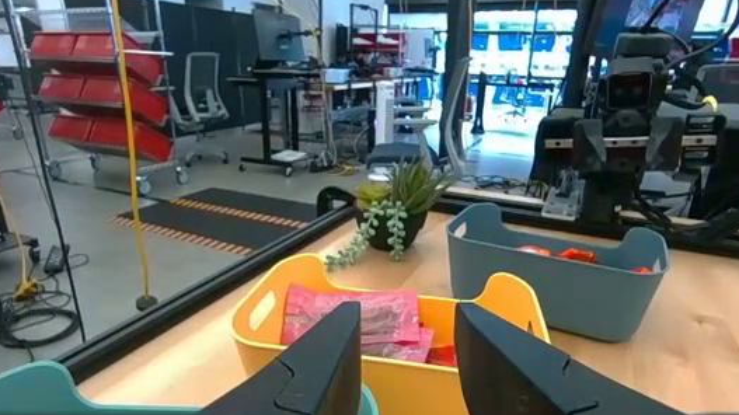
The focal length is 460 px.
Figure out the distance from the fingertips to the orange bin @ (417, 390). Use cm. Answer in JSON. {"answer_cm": 16.1}
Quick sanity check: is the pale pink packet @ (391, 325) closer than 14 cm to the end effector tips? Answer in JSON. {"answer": false}
